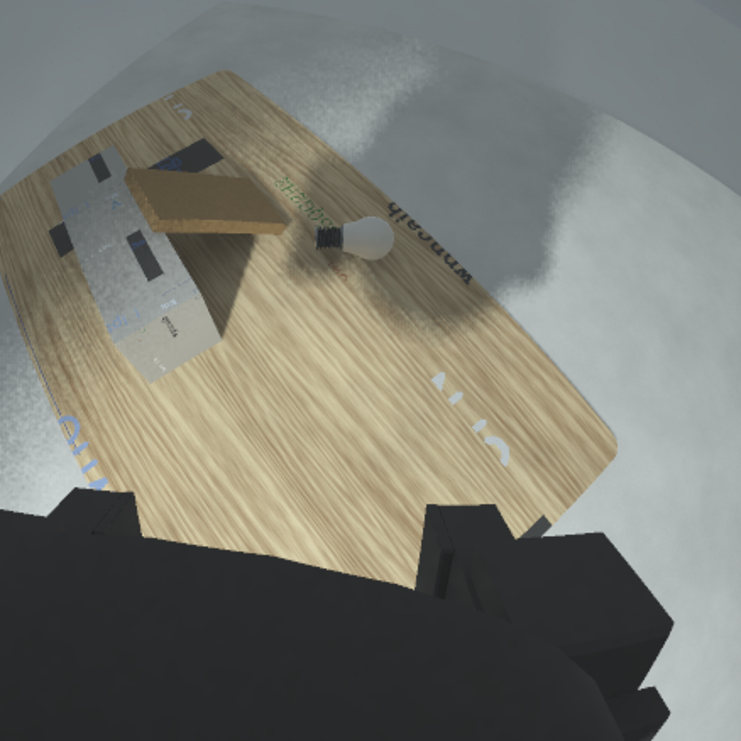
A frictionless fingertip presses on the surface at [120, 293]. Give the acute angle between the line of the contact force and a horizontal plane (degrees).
90
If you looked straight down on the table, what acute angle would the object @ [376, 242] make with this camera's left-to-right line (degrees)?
1
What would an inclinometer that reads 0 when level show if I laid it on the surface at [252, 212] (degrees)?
38
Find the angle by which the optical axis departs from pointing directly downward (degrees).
23
